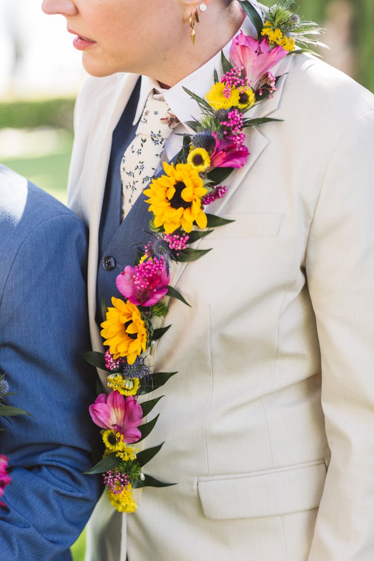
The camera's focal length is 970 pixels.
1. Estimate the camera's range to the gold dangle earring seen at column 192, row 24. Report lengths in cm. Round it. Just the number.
107
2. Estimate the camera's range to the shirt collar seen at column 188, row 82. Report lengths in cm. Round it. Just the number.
112
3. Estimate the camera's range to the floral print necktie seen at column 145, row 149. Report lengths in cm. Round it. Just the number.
117
